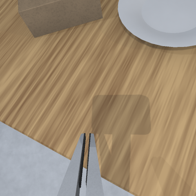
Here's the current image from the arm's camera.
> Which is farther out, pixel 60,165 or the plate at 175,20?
pixel 60,165
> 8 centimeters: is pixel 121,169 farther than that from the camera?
yes
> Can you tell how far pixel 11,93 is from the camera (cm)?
roughly 25.4 centimeters
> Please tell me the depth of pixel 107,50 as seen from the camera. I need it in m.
roughly 0.261 meters
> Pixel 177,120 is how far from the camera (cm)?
roughly 20.4 centimeters
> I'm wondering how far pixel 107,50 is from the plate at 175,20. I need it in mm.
roughly 105 millimeters
